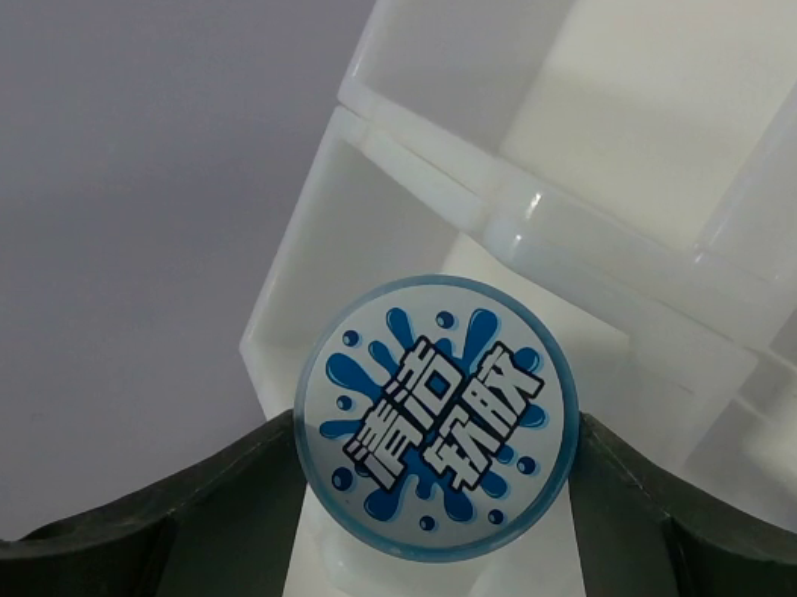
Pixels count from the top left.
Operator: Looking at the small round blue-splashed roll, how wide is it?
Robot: 6.0 centimeters.
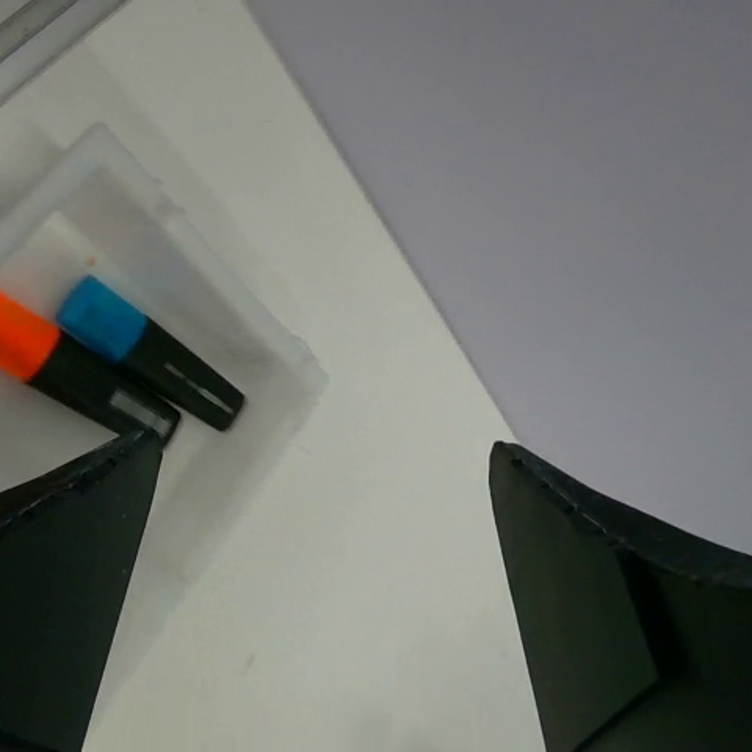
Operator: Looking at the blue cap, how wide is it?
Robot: 3.4 centimeters.
